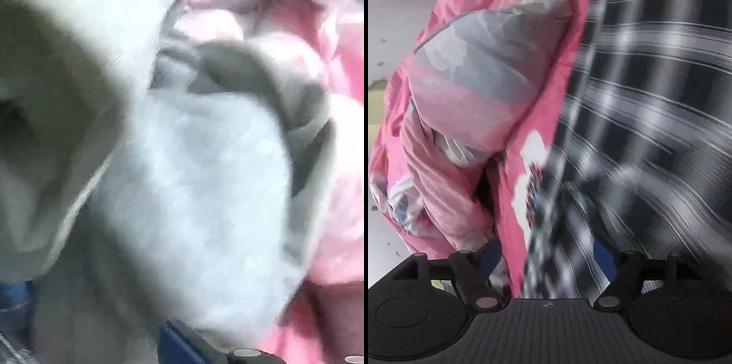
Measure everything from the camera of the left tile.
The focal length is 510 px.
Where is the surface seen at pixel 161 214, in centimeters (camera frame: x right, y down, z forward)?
(-0.9, 1.4, 22.7)

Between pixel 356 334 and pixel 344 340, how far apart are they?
0.75 inches

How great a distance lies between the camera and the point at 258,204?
0.263 metres

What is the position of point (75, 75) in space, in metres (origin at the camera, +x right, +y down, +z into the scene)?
(-0.025, -0.026, 0.120)

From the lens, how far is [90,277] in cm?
23.8

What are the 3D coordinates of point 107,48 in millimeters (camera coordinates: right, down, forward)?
(-17, -31, 116)

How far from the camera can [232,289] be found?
0.229m

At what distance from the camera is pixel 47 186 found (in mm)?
145

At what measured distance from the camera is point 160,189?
0.770 ft

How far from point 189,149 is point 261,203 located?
1.88 inches

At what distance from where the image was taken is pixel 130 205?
9.01 inches

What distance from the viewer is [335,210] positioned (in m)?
0.470

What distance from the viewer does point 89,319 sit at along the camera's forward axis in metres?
0.236

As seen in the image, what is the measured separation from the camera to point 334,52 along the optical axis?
1.920 feet

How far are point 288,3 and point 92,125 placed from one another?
1.589 feet
